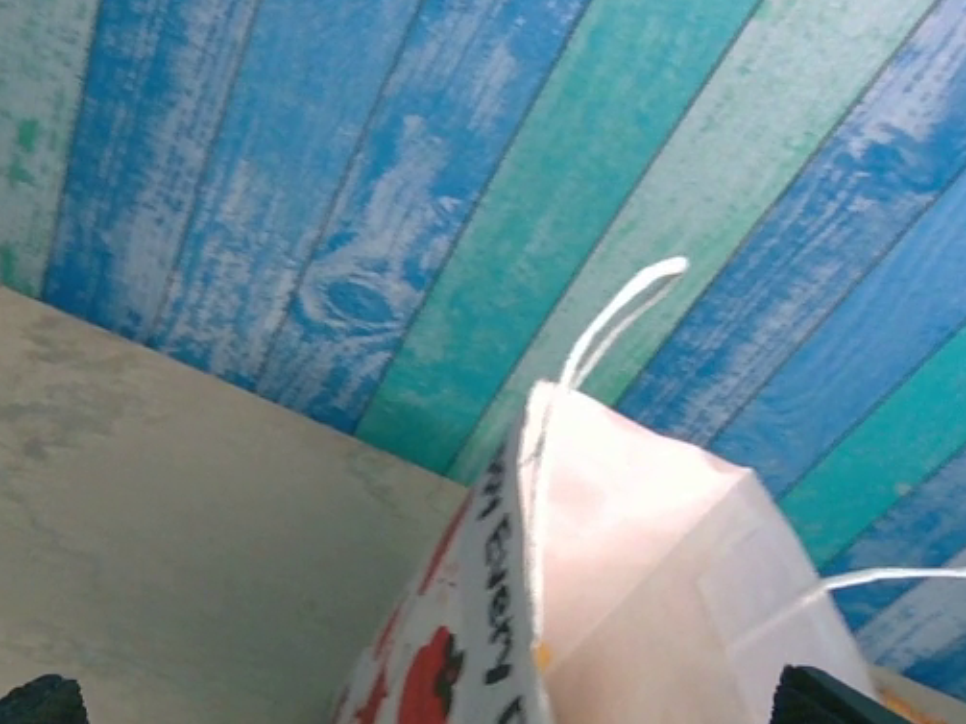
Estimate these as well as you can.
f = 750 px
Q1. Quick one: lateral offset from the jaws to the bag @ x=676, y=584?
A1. Right: 117 millimetres.

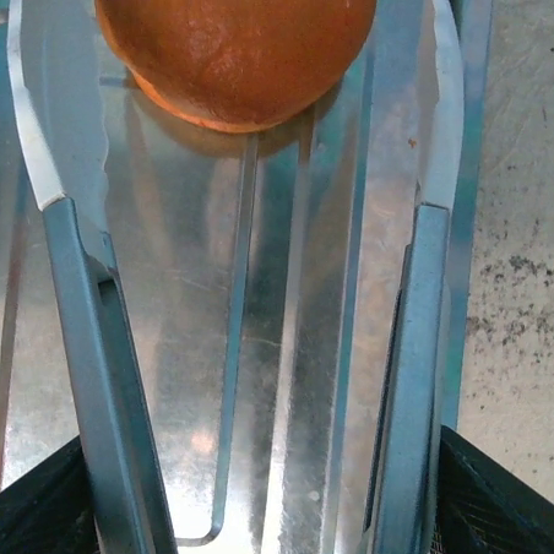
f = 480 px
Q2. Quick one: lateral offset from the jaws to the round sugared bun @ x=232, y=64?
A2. Left: 11 millimetres.

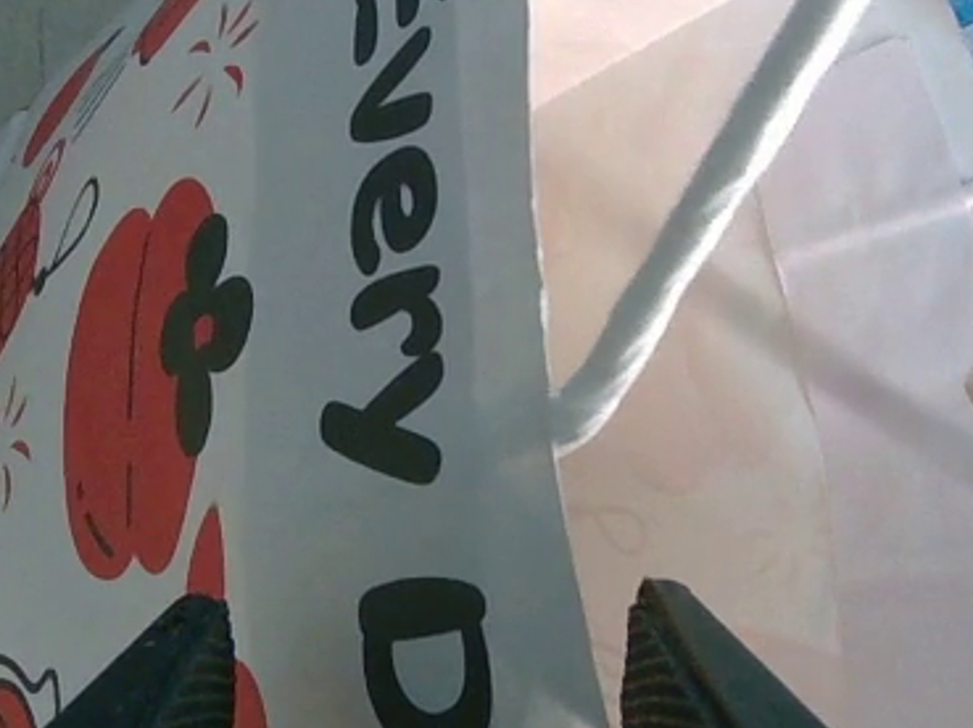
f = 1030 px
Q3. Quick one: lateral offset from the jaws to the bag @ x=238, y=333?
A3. Left: 25 millimetres.

